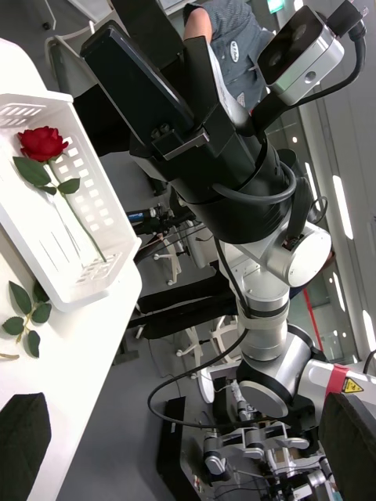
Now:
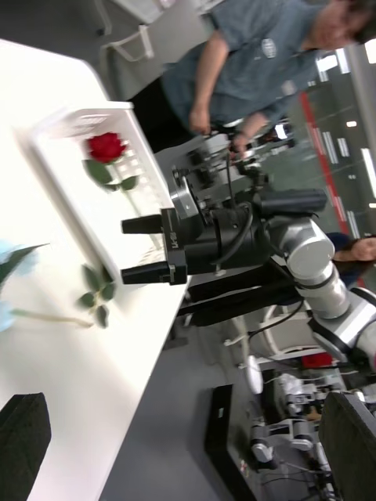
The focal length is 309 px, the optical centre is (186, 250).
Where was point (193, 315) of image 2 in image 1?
[144, 327]
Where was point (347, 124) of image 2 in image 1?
[293, 138]
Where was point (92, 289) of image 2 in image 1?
[20, 311]
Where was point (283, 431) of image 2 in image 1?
[235, 441]
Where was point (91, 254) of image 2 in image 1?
[22, 268]
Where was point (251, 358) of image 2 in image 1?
[203, 367]
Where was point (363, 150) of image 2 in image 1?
[306, 164]
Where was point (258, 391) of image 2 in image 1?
[210, 400]
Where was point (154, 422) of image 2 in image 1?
[102, 445]
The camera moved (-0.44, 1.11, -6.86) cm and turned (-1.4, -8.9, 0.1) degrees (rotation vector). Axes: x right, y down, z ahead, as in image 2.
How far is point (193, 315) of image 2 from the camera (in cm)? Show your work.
Match in image 1: (144, 327)
Lens distortion: small
Without the rotation = (144, 327) rotated by (1.4, 8.9, -0.1) degrees = (192, 318)
Shift in y = 318 - 315 = 3 px, too small to triangulate
Depth ≈ 219.0 cm
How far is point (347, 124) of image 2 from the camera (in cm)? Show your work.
Match in image 1: (293, 138)
Lens distortion: small
Without the rotation = (293, 138) rotated by (1.4, 8.9, -0.1) degrees = (351, 121)
Shift in x = 351 - 347 = 4 px, too small to triangulate
Depth ≈ 419.9 cm
